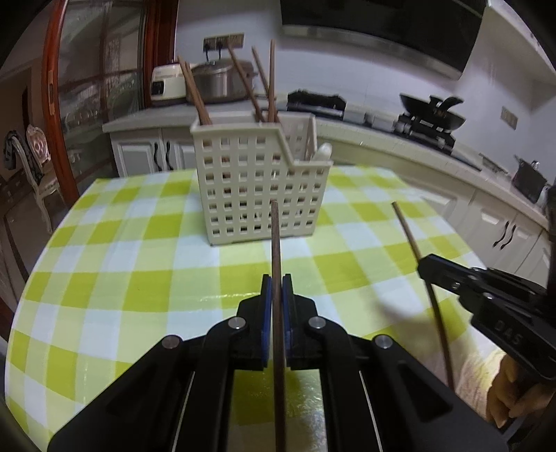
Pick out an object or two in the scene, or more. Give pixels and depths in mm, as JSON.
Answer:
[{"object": "green-checked tablecloth", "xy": [104, 264], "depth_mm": 217}, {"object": "cream basket", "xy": [257, 187], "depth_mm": 228}]

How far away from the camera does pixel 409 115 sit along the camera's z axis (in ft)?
2.148

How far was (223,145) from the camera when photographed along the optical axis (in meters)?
0.188

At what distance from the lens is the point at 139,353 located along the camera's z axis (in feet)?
0.475

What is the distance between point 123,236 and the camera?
0.261 meters

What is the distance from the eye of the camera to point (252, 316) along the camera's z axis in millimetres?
87

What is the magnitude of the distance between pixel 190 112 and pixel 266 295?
0.750m

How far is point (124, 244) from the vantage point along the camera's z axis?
25.0 cm

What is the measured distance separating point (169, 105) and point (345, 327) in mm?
1143

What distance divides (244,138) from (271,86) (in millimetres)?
101

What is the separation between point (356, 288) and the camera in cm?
22.8

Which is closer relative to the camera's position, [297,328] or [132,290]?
[297,328]

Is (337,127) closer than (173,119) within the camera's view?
Yes

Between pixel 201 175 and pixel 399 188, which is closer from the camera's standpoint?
pixel 201 175

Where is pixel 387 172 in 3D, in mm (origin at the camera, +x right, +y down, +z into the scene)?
(307, -158, 530)

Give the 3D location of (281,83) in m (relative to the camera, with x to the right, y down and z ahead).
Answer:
(0.025, -0.767, 0.951)

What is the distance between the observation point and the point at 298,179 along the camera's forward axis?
0.230 meters

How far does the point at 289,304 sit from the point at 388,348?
48mm
